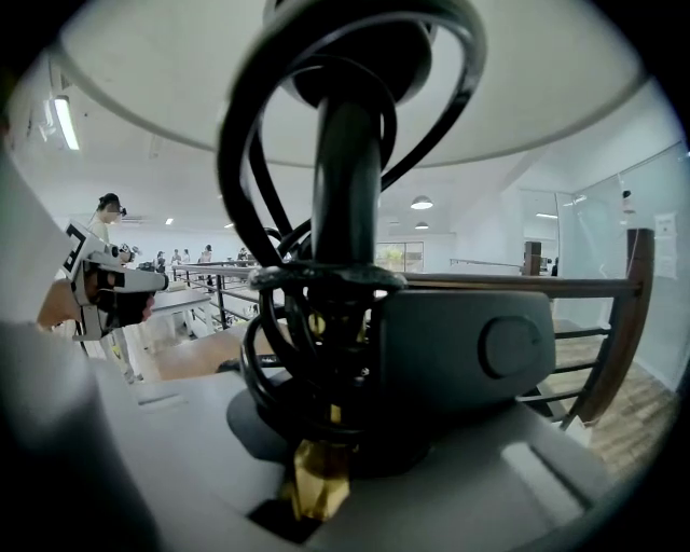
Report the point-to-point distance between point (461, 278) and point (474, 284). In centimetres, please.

4.9 centimetres

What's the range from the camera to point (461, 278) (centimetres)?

49.8 centimetres

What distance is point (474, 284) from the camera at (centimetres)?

47.3 centimetres

